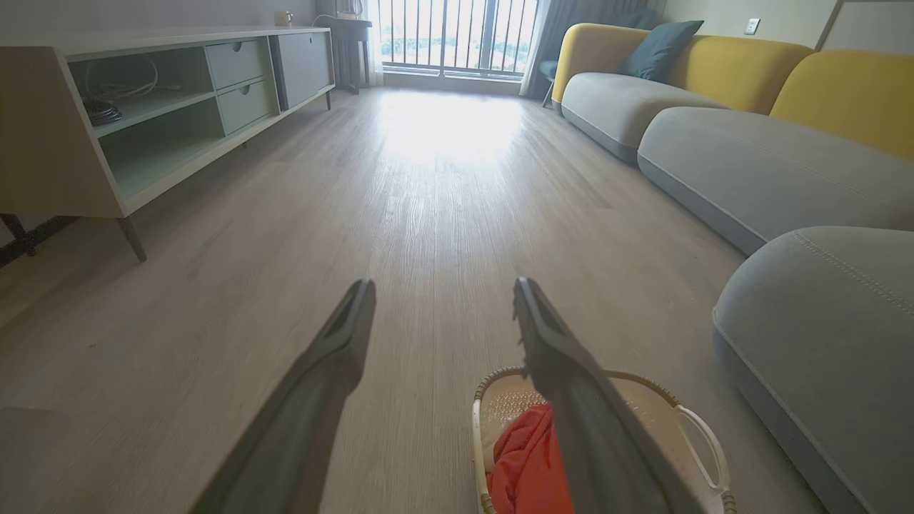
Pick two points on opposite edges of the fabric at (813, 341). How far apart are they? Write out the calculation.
Real span ≈ 40.1 cm
Opposite edges: (813, 228), (813, 488)
Span in pixels = 488 - 228 = 260 px
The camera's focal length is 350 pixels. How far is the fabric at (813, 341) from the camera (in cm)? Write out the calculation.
Depth = focal length × real span / span in pixels = 350 × 40.1 / 260 = 54.0 cm
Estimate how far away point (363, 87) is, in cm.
320.6
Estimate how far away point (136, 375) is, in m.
0.635
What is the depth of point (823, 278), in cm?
49.1
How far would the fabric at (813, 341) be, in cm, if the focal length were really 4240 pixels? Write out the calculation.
Depth = focal length × real span / span in pixels = 4240 × 40.1 / 260 = 653.9 cm
